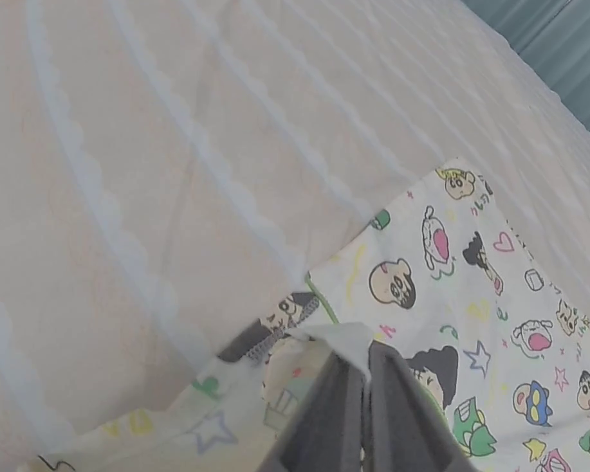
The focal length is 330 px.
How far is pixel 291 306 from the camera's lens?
0.662ft

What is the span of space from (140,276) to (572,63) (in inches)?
60.24

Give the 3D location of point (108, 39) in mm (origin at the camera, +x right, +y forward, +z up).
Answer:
(-161, 233, 152)

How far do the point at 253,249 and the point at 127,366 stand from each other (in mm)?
95

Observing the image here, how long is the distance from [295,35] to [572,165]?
2.079 feet

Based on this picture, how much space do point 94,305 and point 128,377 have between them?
3.8 cm

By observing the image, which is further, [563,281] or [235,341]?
[563,281]

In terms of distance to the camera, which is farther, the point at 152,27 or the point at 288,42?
the point at 288,42

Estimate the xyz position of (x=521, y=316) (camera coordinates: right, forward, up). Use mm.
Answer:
(208, 272, -85)

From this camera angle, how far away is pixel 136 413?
0.476ft

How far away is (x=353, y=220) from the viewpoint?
0.826 feet

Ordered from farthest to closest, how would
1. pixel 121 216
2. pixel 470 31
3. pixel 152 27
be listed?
1. pixel 470 31
2. pixel 152 27
3. pixel 121 216

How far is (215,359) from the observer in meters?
0.171

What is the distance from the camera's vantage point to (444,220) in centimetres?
29.2

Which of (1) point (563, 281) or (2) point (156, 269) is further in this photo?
(1) point (563, 281)

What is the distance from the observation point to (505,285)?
28.4cm

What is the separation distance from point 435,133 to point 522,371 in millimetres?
275

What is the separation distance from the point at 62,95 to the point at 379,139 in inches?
10.66

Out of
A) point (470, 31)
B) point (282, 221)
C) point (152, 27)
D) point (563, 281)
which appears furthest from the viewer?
point (470, 31)

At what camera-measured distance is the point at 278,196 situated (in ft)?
0.774

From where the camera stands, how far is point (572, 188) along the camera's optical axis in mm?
483

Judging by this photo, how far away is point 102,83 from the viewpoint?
0.214 m

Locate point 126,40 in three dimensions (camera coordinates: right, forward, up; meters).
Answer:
(-0.149, 0.241, 0.155)
